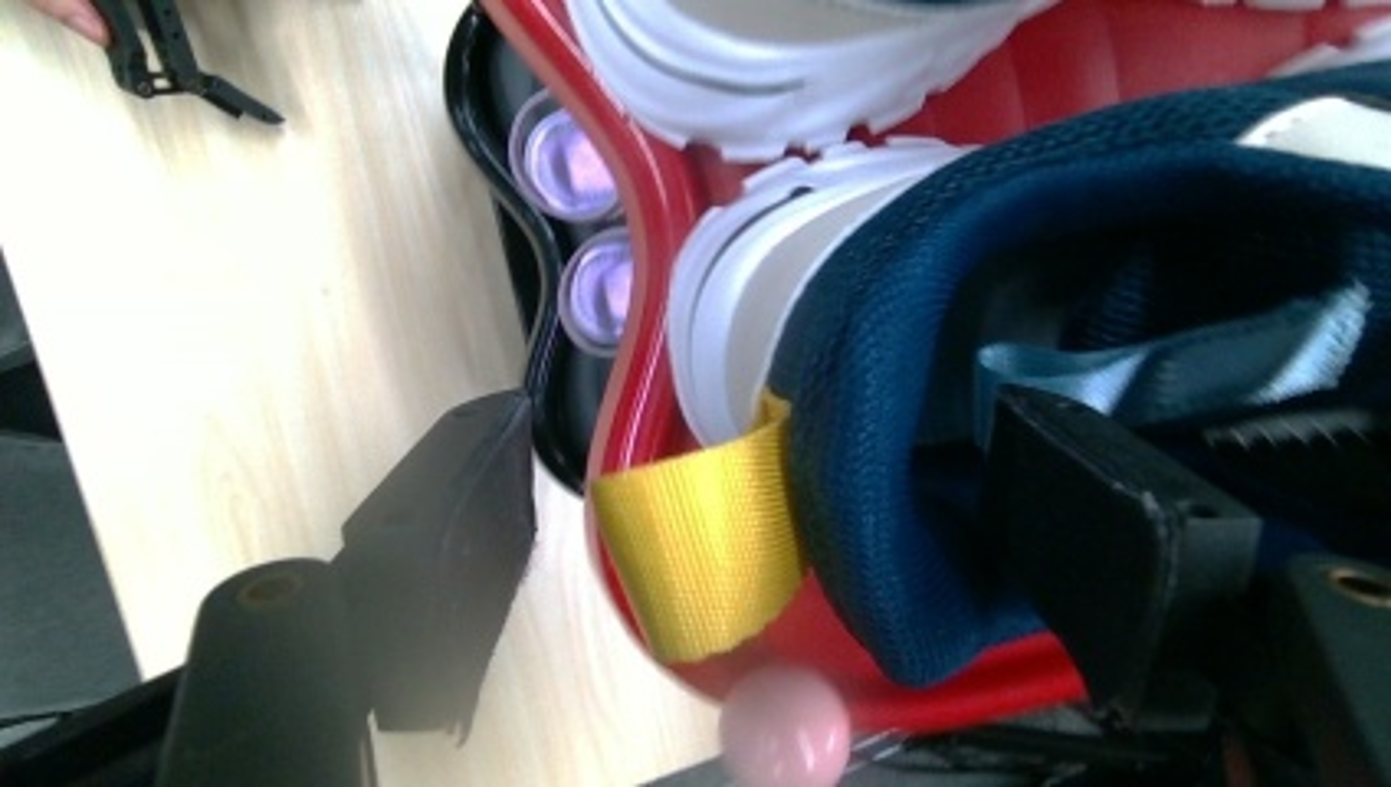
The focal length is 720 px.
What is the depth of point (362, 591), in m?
0.068
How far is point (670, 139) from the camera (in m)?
0.164
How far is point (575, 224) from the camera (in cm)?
35.2
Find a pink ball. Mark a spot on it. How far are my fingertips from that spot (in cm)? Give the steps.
Where the fingertips would meet: pixel (750, 434), depth ≈ 11.2 cm
Pink ball: pixel (785, 719), depth ≈ 16.0 cm
Ahead = object depth - fingertip depth = 16.0 - 11.2 = 4.8 cm
Right of the fingertips ≈ 1.2 cm
Down from the fingertips ≈ 6.7 cm
Total distance = √(ahead² + right² + down²) = √(4.8² + 1.2² + 6.7²) = 8.3 cm
